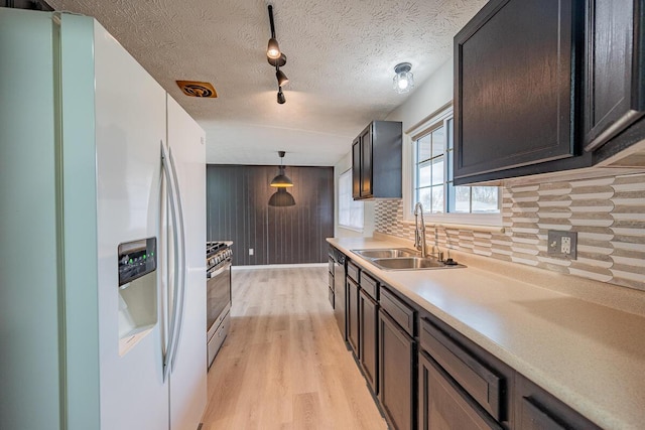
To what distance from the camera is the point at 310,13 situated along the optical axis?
1.36 metres

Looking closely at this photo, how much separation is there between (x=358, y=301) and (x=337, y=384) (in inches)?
24.2

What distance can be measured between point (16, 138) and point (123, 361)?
689mm

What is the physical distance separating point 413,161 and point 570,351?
2066 mm

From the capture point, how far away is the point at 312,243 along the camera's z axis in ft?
19.6

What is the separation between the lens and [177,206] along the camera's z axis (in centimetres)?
110

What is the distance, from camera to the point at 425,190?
92.4 inches

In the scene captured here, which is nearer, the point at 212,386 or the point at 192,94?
the point at 212,386

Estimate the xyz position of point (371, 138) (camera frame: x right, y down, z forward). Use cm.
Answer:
(50, -78, 260)

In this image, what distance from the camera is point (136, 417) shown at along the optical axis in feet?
2.73

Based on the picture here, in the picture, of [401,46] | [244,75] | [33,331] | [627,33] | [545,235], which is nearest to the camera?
[627,33]

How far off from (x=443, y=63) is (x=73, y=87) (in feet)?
6.78

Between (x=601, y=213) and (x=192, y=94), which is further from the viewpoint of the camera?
(x=192, y=94)

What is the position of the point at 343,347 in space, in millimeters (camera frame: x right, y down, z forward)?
(193, 1242, 2393)

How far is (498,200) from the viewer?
1517 millimetres

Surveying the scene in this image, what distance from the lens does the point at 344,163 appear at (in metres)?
5.08

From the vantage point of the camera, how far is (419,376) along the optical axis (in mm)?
1098

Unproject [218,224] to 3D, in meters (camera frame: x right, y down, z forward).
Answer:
(-2.31, 0.20, 5.68)

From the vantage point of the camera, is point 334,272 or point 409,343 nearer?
point 409,343

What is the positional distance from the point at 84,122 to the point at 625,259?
5.66 feet

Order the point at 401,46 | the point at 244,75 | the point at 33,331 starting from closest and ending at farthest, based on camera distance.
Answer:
the point at 33,331, the point at 401,46, the point at 244,75

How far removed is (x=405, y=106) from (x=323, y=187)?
3640 mm

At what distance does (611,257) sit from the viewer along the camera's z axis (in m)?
0.91
